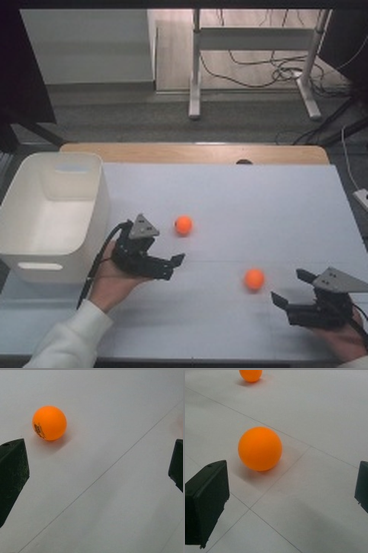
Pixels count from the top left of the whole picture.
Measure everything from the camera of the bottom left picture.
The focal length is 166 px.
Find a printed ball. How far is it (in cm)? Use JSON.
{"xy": [49, 422], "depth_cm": 18.0}
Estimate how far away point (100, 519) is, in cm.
16.2
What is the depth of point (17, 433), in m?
0.21
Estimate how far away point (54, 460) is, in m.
0.19
